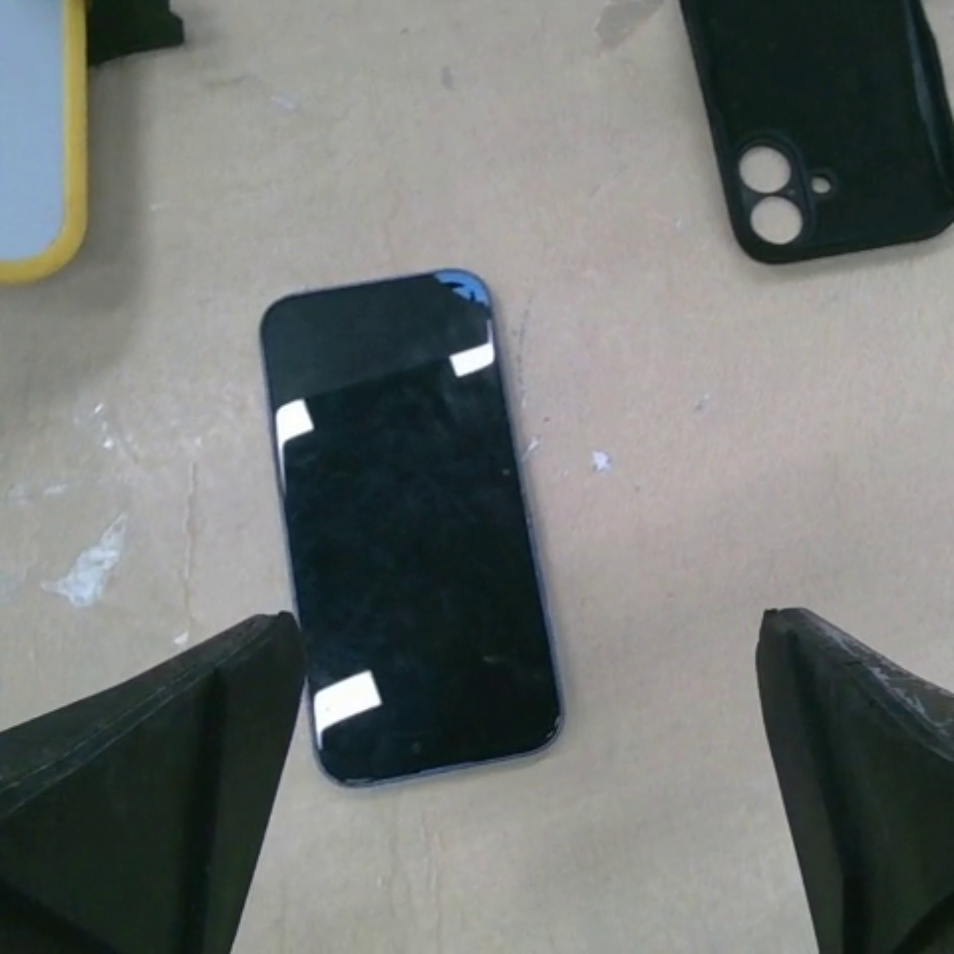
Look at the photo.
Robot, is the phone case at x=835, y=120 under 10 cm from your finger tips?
No
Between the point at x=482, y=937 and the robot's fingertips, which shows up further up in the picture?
The robot's fingertips
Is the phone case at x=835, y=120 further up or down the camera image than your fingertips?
Up
